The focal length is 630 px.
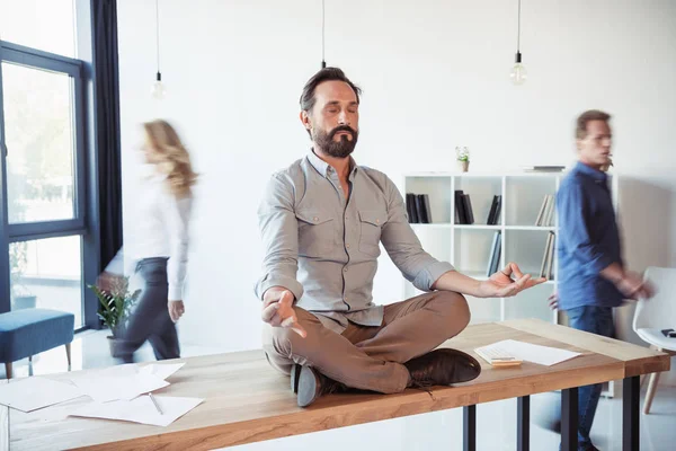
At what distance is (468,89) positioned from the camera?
4637mm

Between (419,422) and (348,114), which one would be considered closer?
(348,114)

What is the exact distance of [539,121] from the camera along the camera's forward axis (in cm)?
446

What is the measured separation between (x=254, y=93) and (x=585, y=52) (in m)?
2.54

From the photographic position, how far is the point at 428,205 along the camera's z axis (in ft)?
14.9

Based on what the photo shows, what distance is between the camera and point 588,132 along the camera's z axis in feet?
9.38

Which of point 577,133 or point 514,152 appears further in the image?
point 514,152

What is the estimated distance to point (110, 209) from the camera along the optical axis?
6059 millimetres

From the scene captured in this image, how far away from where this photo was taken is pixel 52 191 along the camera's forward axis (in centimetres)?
557

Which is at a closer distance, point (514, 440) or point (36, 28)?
point (514, 440)

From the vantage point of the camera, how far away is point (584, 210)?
8.97ft

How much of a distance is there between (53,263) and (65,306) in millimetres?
435

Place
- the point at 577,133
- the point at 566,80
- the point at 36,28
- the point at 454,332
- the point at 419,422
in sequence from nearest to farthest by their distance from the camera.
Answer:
the point at 454,332 → the point at 577,133 → the point at 419,422 → the point at 566,80 → the point at 36,28

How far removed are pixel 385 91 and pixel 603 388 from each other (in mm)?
2594

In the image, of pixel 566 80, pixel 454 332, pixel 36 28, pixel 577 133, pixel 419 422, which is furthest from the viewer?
pixel 36 28

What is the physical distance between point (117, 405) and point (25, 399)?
279mm

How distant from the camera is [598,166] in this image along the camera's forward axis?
281 cm

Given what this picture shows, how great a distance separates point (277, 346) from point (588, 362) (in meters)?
1.02

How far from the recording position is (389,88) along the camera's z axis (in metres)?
4.86

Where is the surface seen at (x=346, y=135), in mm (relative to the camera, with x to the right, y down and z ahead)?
(28, -301, 2119)

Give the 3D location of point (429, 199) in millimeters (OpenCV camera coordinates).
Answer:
(687, -198, 4719)

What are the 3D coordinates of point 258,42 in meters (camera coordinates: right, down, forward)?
(-0.65, -1.50, 5.17)

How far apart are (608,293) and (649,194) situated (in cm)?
174
